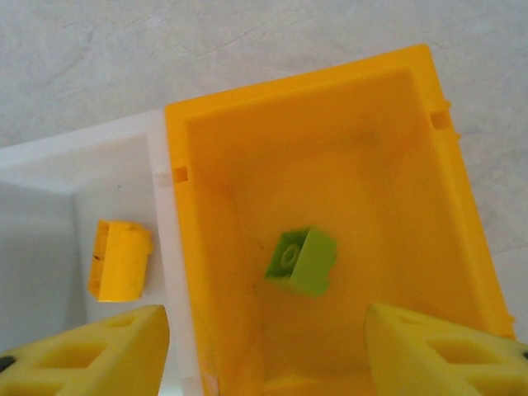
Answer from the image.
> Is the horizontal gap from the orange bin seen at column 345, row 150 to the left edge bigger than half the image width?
yes
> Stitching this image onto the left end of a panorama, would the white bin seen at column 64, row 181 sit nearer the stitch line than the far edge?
no
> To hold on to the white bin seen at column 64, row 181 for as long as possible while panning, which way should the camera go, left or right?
left
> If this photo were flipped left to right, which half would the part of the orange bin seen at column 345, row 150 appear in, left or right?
left
